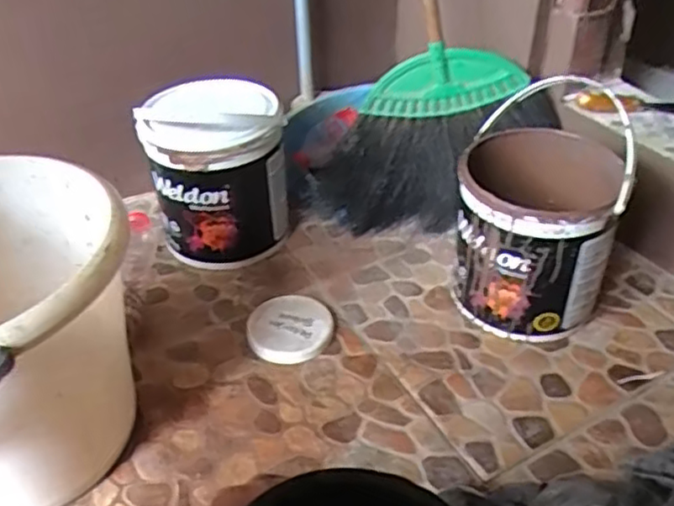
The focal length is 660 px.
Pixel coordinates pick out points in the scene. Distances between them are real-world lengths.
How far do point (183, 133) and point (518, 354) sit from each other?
0.468 meters

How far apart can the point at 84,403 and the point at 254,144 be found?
1.196ft

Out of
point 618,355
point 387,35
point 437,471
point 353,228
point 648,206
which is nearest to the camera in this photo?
point 437,471

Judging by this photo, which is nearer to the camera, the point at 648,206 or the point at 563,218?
the point at 563,218

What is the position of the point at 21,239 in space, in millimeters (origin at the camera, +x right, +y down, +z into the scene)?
(-318, -13, 665)

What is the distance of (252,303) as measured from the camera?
818 millimetres

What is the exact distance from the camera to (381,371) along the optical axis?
735mm

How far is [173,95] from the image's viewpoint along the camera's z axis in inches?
31.44

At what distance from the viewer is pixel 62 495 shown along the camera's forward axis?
1.954ft

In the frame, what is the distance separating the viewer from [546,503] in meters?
0.546

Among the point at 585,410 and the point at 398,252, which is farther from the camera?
the point at 398,252

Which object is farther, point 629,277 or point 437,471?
point 629,277

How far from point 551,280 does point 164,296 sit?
0.469 meters

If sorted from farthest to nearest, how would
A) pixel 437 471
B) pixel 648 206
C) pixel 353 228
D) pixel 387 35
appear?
pixel 387 35 → pixel 353 228 → pixel 648 206 → pixel 437 471

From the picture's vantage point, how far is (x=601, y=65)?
0.904 meters

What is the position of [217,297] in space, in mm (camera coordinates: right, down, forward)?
(-151, 57, 833)

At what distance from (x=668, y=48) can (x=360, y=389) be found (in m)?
1.316

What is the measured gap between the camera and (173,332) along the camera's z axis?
2.585 ft

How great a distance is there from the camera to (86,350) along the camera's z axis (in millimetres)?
503

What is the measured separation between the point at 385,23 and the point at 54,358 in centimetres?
79.3

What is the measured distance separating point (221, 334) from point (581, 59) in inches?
23.14

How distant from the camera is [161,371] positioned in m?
0.733

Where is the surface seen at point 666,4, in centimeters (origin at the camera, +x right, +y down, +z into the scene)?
(75.1, -56.5, 150.3)
